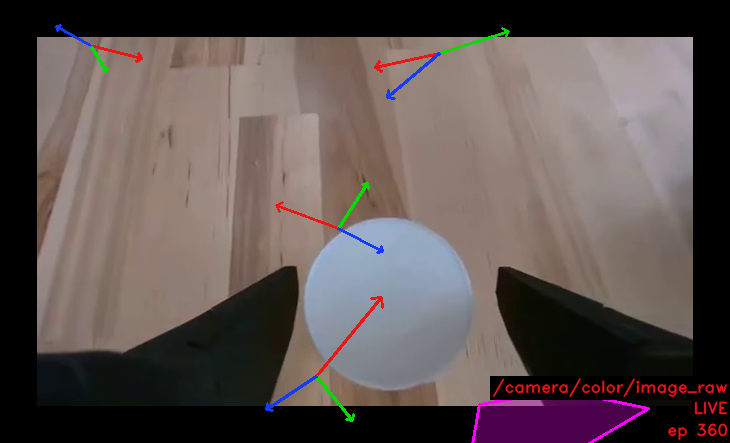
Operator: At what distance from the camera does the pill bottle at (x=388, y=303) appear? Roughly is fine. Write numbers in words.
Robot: Nine centimetres
